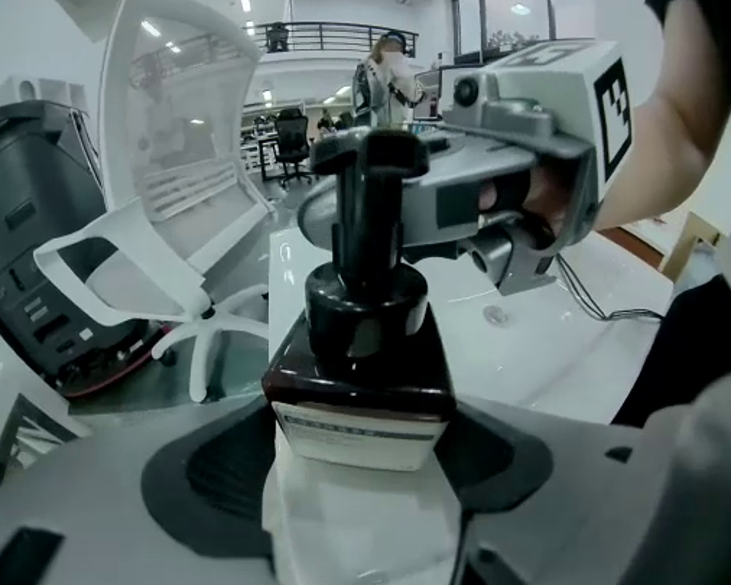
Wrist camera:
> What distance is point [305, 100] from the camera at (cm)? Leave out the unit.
375.3
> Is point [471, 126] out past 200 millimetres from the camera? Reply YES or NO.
NO.
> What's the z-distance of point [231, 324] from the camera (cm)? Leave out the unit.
67.1
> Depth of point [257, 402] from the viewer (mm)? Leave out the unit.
70
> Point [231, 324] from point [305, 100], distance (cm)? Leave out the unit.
536.6
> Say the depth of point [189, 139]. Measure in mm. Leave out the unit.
311
